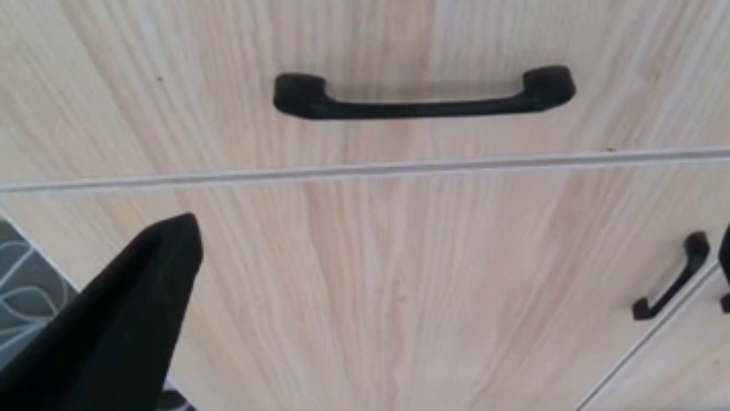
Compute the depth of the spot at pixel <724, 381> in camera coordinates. About 0.692 m
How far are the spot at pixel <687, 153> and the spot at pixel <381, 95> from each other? About 0.160 m
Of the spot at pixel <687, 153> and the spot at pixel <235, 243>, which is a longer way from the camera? The spot at pixel <235, 243>
